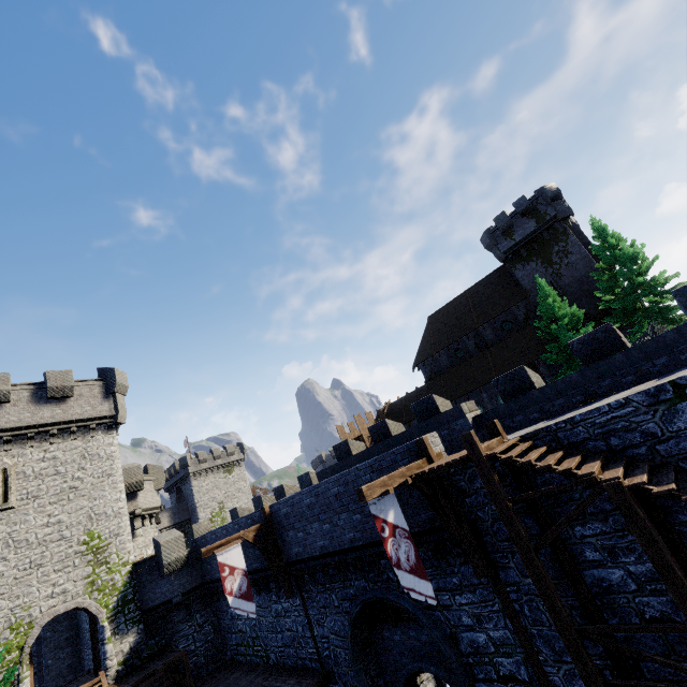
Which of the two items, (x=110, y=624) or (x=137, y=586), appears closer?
(x=110, y=624)

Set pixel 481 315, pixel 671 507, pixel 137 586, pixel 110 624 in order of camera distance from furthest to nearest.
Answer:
pixel 481 315, pixel 137 586, pixel 110 624, pixel 671 507

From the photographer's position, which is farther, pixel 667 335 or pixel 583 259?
pixel 583 259

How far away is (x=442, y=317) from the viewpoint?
142 feet

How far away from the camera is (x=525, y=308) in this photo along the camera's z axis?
34.8m

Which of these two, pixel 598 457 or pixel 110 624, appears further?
pixel 110 624

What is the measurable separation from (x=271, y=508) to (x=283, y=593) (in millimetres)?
4158

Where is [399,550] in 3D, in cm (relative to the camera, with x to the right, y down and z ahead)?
(141, 518, 862)

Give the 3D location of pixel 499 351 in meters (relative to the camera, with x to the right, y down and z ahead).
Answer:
(15.73, 0.81, 34.59)

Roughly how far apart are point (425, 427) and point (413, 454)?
13.0 ft

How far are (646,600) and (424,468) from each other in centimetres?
541

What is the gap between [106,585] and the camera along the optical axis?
63.6 feet

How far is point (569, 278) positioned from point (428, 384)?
57.9ft

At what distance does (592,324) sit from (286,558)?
86.1ft

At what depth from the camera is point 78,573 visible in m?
18.9

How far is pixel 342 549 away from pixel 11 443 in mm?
20286

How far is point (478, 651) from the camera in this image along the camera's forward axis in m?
10.3

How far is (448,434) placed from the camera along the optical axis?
1430 centimetres

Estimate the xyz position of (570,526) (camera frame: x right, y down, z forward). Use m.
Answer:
(5.73, 4.62, 8.67)

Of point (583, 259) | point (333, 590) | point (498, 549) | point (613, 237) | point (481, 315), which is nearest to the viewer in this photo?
point (498, 549)

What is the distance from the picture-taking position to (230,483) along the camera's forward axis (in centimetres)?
5888

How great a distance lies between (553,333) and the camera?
26.9 metres

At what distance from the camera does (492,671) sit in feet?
32.8
